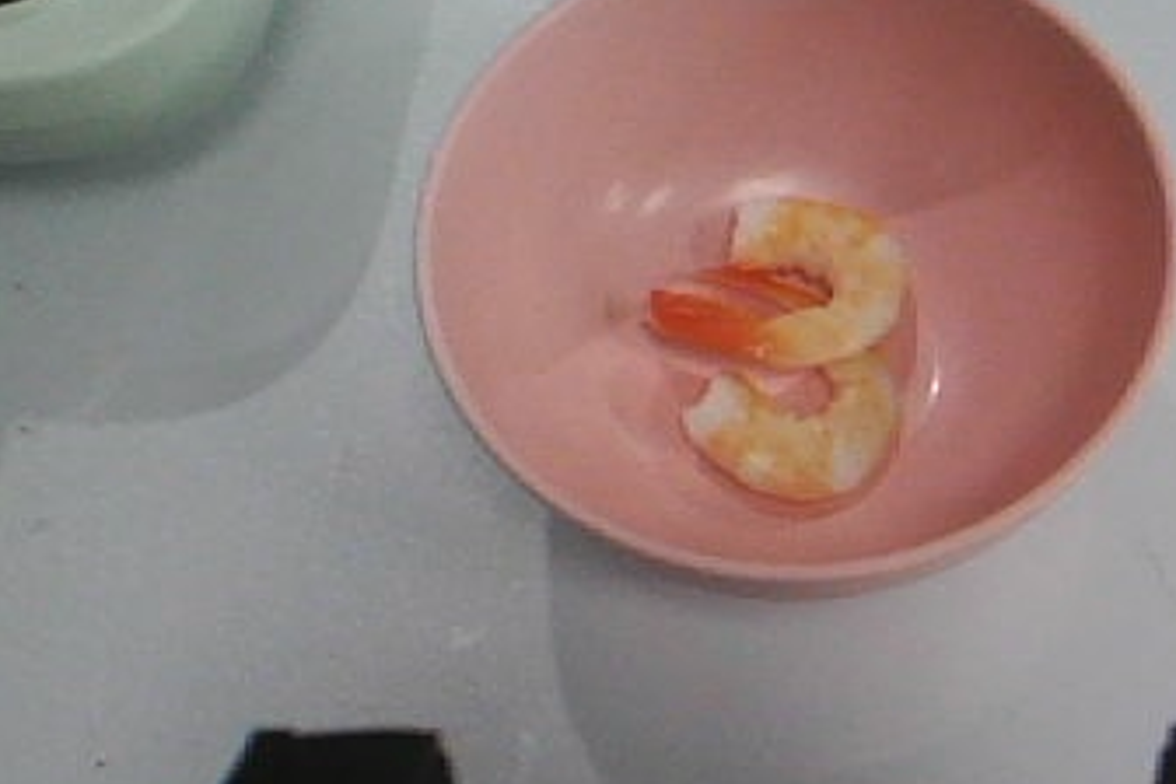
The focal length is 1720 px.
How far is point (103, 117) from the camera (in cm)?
33.9
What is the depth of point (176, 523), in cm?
34.6
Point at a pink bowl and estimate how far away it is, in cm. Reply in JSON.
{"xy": [873, 71], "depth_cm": 34.7}
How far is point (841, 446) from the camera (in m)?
0.334
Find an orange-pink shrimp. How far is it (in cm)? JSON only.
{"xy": [813, 257], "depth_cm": 35.1}
